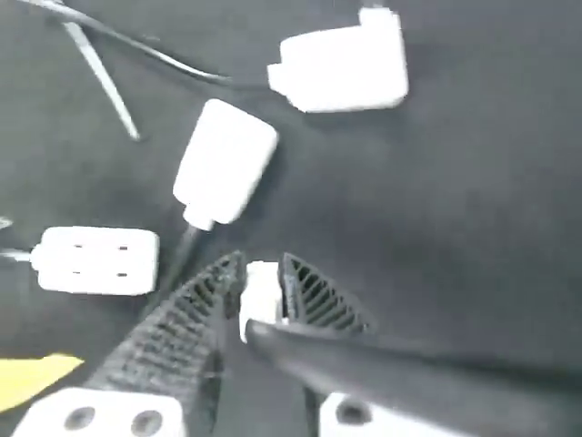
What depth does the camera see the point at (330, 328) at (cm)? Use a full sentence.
From the viewpoint of this photo, the point at (330, 328) is 9.8 centimeters away.
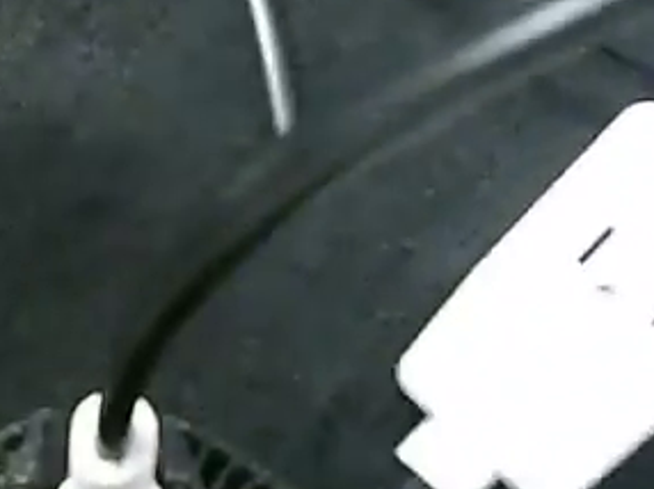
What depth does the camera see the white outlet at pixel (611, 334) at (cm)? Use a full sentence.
From the viewpoint of this photo, the white outlet at pixel (611, 334) is 14.6 centimeters away.
